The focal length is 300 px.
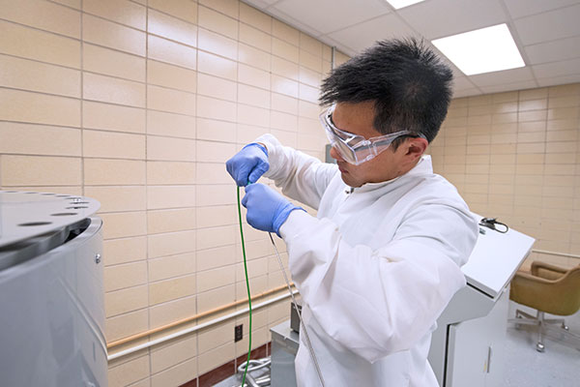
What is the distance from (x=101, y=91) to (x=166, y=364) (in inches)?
63.7

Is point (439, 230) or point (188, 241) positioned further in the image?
point (188, 241)

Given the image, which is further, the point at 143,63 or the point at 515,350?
the point at 515,350

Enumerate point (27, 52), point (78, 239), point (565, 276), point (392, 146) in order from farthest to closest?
point (565, 276), point (27, 52), point (392, 146), point (78, 239)

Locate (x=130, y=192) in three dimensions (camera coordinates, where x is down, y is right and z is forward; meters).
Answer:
(-0.01, -0.88, 1.67)

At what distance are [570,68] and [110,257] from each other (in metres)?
4.48

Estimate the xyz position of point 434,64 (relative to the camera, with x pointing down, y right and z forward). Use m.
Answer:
(-0.34, 0.39, 0.80)

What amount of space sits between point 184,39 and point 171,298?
1.59 metres

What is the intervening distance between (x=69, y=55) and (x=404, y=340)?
180cm

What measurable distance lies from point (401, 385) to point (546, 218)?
419 centimetres

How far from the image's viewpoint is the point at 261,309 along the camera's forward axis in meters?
2.41

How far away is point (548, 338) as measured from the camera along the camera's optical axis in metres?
2.81

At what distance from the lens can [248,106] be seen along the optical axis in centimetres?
223

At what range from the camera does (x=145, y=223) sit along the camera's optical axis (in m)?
1.74

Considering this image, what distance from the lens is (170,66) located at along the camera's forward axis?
1789 mm

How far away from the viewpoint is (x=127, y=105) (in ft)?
5.36

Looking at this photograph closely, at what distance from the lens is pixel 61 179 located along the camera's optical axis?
56.7 inches

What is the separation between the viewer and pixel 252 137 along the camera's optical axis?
7.42 feet

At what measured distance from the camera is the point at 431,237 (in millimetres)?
661

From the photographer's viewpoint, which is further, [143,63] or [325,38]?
[325,38]

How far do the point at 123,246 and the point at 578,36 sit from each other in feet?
12.3

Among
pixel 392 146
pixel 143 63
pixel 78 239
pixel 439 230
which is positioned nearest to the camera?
pixel 78 239

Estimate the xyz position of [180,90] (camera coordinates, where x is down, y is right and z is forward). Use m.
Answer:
(-0.63, -0.67, 1.84)
